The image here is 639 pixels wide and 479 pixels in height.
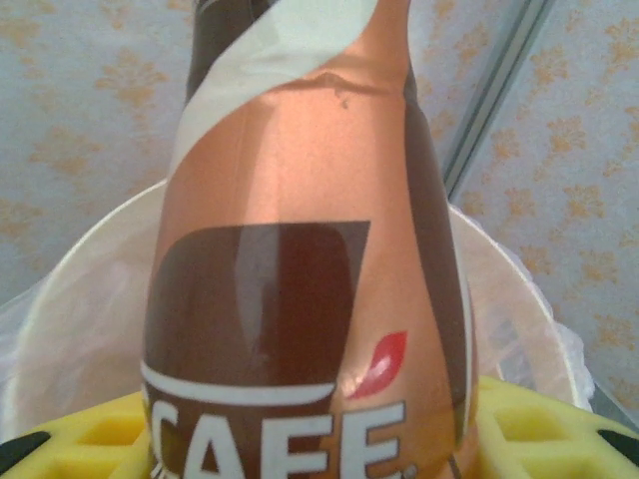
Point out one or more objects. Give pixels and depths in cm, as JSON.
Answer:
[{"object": "orange-brown plastic bottle", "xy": [300, 249], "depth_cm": 5.4}]

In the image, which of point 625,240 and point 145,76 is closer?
point 145,76

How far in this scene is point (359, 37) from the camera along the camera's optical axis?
60 millimetres

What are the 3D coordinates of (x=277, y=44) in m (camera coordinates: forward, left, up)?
(0.060, 0.006, 0.030)

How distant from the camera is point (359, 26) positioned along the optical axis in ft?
0.198

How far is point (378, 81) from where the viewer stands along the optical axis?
6.1cm

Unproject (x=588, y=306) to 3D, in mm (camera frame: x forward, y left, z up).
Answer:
(562, -396, -96)

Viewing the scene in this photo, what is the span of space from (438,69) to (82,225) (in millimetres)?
484

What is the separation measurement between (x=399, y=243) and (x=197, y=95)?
41 mm

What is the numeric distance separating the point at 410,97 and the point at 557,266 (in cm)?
63.3

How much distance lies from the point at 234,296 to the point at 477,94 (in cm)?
63.6

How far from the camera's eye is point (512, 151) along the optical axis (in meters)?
0.599

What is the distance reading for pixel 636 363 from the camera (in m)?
0.526

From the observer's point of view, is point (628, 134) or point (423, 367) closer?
point (423, 367)

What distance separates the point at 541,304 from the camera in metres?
0.213

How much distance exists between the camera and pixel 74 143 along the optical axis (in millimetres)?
366

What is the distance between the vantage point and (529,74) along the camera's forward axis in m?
0.541

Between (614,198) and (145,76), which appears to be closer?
(145,76)
